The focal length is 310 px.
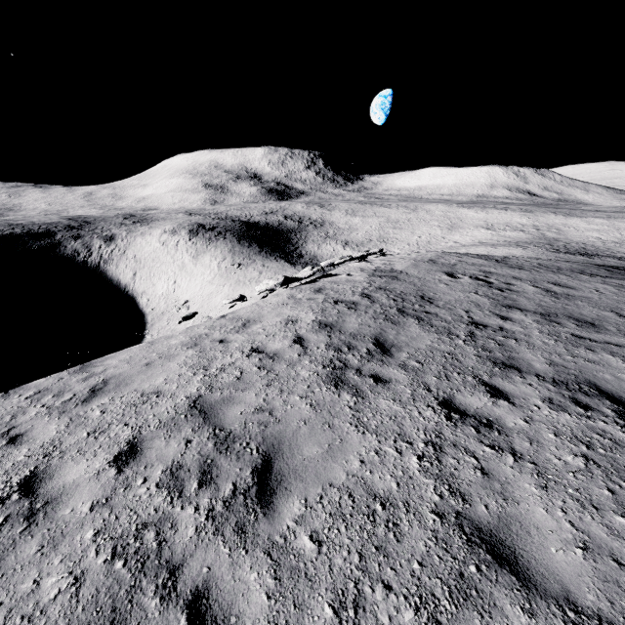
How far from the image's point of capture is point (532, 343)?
7.21 meters

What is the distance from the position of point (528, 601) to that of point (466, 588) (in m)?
0.49

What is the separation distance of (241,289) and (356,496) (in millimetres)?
57114

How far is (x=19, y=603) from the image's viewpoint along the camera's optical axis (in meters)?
2.65

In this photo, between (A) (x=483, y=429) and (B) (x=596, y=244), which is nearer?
(A) (x=483, y=429)

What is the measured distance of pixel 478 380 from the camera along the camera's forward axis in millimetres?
5785

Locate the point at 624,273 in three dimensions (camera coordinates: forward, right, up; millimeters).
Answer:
(14453, 14431, 1784)

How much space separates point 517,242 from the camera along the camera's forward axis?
197 ft

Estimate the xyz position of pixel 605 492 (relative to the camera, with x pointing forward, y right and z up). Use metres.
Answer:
(3.59, 3.37, -2.07)

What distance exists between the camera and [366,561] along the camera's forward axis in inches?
116

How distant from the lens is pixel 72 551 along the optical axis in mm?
3039

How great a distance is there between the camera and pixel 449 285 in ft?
39.0

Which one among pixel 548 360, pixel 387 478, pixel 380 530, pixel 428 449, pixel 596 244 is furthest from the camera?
pixel 596 244

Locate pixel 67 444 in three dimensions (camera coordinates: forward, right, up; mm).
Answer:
(4445, -3480, -1882)

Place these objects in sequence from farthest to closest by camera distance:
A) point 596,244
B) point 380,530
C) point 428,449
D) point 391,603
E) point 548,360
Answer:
point 596,244
point 548,360
point 428,449
point 380,530
point 391,603

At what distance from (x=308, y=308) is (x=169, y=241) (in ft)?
240

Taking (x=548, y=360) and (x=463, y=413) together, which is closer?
(x=463, y=413)

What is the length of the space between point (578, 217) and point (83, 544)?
10500cm

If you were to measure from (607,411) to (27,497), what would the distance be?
8.06 m

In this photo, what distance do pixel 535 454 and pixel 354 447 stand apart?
93.8 inches

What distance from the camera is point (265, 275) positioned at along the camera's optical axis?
202ft

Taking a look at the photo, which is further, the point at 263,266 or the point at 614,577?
the point at 263,266

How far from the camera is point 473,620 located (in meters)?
2.52
